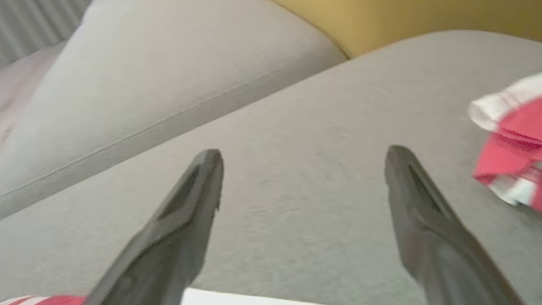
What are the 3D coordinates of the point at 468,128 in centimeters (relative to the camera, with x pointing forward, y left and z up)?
(26.1, -13.0, 1.5)

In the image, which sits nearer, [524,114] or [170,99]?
[524,114]

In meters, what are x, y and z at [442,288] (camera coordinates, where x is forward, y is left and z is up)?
(0.073, -0.031, -0.024)

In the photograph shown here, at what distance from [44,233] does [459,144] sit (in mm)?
312

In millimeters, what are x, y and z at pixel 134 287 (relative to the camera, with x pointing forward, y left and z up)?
(71, 23, -22)

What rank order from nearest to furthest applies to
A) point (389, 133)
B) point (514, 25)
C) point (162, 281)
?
point (162, 281) < point (389, 133) < point (514, 25)

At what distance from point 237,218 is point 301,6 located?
1.922ft

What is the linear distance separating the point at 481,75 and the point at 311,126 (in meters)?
0.141

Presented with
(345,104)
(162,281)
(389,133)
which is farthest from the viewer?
(345,104)

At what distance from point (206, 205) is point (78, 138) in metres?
0.540

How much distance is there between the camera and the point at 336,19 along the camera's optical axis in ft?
2.011

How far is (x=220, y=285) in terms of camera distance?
223 mm

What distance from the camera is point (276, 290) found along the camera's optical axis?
8.23 inches

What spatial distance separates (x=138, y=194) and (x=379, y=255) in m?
0.202

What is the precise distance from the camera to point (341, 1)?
0.571 metres

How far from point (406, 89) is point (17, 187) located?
0.505 meters

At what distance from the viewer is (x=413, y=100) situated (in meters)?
0.309

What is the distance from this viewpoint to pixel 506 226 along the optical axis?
0.636 feet

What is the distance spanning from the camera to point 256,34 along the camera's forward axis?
643mm

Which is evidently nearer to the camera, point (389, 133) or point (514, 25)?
point (389, 133)

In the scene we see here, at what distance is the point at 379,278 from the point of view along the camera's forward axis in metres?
0.195

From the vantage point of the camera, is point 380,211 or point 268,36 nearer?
point 380,211

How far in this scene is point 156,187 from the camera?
1.079 feet
